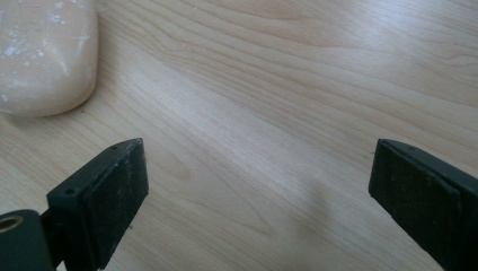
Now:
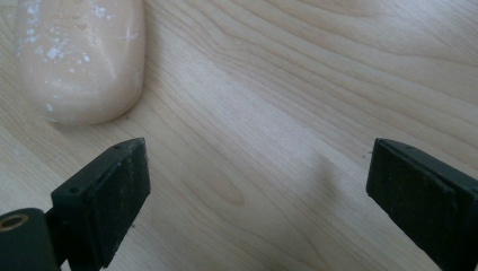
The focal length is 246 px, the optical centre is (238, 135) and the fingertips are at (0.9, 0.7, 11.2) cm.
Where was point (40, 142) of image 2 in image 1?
out of view
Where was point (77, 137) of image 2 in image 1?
[33, 131]
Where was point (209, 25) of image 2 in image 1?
[158, 33]
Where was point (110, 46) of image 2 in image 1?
[62, 44]
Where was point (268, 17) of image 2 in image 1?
[209, 24]
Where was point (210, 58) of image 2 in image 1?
[158, 58]
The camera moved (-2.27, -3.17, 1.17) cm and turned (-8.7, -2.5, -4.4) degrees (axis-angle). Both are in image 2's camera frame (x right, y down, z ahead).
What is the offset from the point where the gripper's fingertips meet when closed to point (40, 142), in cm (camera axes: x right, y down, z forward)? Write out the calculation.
Same point in image 1: out of view, so can't triangulate
Depth by eye ≈ 12.1 cm
Right of the camera ≈ -9.9 cm
Down from the camera ≈ 0.4 cm
From the fingertips = (right, down, depth) − fingertips = (-9.9, 0.4, 12.1) − (0.9, 0.7, 11.2) = (-10.8, -0.3, 0.9) cm
Between the fingers? no
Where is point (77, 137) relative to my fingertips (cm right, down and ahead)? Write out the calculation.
Same point in image 1: (33, 131)
Lens distortion: small
Without the rotation = (33, 131) rotated by (8.7, 2.5, 4.4) degrees = (49, 79)
Disparity in y = 79 − 137 = -58 px
Pixels from centre = 79 − 135 = -56 px
Depth = (focal length × move down − pixels from centre × move ahead) / disparity = (246 × (-3.17) − (-56) × 1.17) / (-58) = (-779.82 − (-65.52)) / (-58) = -714.3 / (-58) = 12.3 cm
Right of the camera = (x − centre x) × depth / focal length = (77 − 238) × 12.3 / 246 = -8.1 cm
Down from the camera = (y − centre y) × depth / focal length = (137 − 135) × 12.3 / 246 = 0.1 cm
From the fingertips = (right, down, depth) − fingertips = (-8.1, 0.1, 12.3) − (0.9, 0.7, 11.2) = (-9.0, -0.6, 1.1) cm
Between the fingers? no
